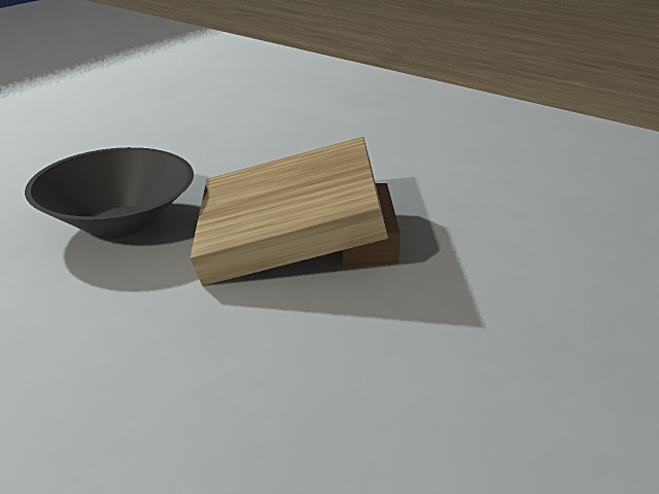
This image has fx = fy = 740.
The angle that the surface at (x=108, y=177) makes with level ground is 44°.
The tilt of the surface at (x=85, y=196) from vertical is 46°.
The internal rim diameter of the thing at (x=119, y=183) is 10.2 centimeters.
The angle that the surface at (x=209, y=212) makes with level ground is 15°.
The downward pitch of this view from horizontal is 31°.
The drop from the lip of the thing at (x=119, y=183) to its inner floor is 3.0 centimeters.
